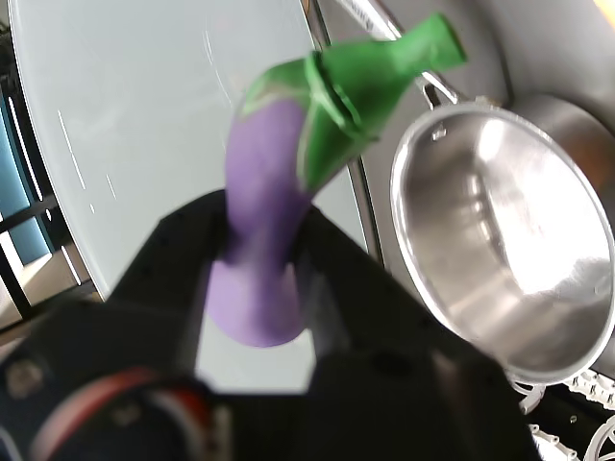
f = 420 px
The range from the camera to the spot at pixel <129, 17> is 17 inches.
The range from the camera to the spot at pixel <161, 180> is 20 inches.
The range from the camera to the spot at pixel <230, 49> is 19 inches.
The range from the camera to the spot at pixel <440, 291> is 14 inches.
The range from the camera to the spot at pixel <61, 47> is 16 inches.
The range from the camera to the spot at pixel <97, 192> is 19 inches.
